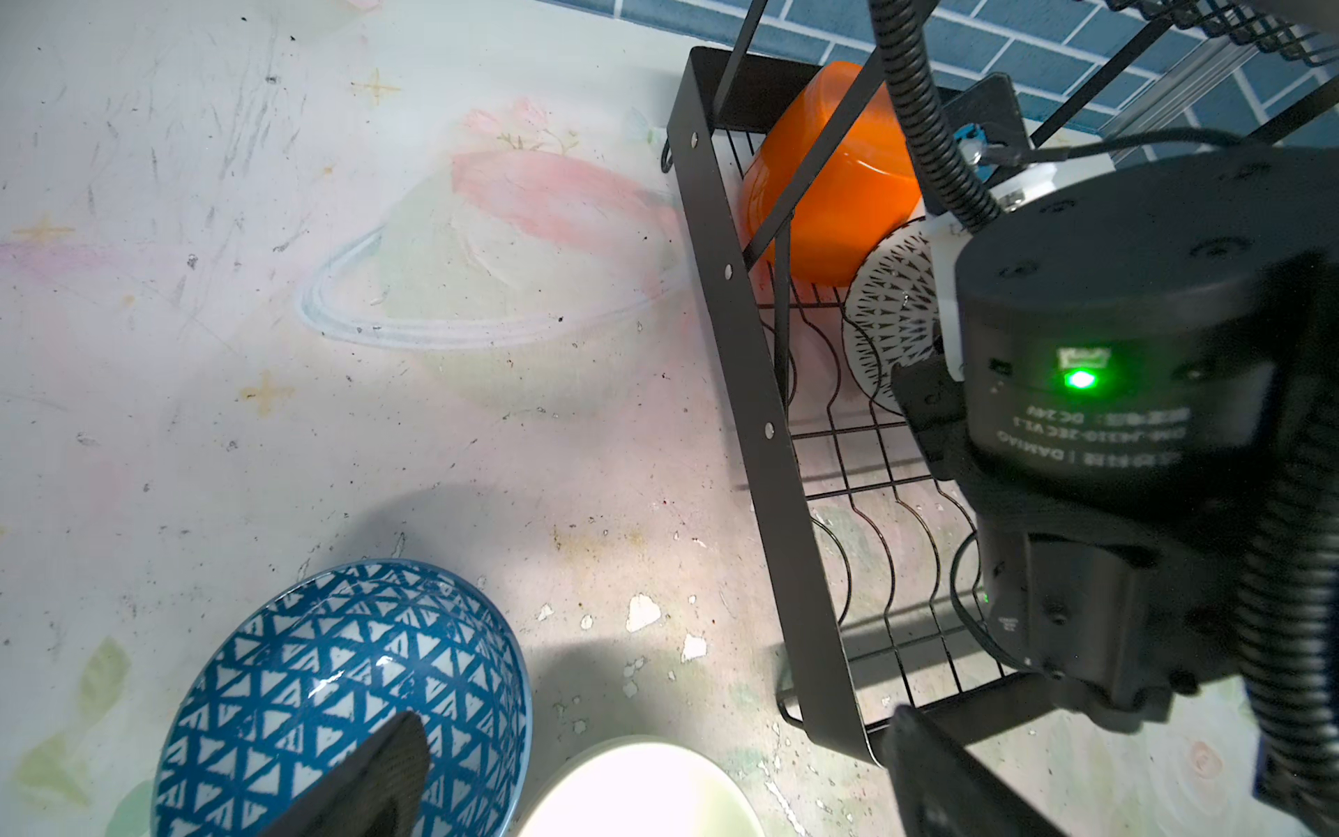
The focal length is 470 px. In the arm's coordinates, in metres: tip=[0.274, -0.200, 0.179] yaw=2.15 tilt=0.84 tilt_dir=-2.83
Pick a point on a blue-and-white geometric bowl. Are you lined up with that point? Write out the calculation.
Blue-and-white geometric bowl: at (383, 637)
Spot straight below the gripper: (561, 658)
Gap right in the image ≈ -0.081 m
Gap up in the image ≈ 0.011 m
Image right, in the arm's axes = (cos(yaw), sin(yaw)) = (cos(2.15), sin(2.15)) = (-0.547, 0.837)
Image up, in the arm's axes = (-sin(yaw), cos(yaw)) = (-0.837, -0.547)
Move = gap right × image right + gap up × image up = -0.081 × (-0.547, 0.837) + 0.011 × (-0.837, -0.547) = (0.035, -0.074) m
Target = tip + move = (0.274, -0.200) + (0.035, -0.074) = (0.309, -0.274) m
Distance to move = √(0.035² + (-0.074)²) = 0.082 m
Lined up (within 0.02 m)? 0.082 ≥ 0.02, so no
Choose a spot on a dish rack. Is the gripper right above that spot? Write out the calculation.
Dish rack: at (853, 503)
Spot straight below the gripper: (561, 658)
Gap right in the image ≈ 0.182 m
Gap up in the image ≈ 0.085 m
Image right, in the arm's axes = (cos(yaw), sin(yaw)) = (cos(2.15), sin(2.15)) = (-0.547, 0.837)
Image up, in the arm's axes = (-sin(yaw), cos(yaw)) = (-0.837, -0.547)
Move = gap right × image right + gap up × image up = 0.182 × (-0.547, 0.837) + 0.085 × (-0.837, -0.547) = (-0.171, 0.106) m
Target = tip + move = (0.274, -0.200) + (-0.171, 0.106) = (0.103, -0.094) m
Distance to move = √((-0.171)² + 0.106²) = 0.201 m
Lined up (within 0.02 m)? 0.201 ≥ 0.02, so no
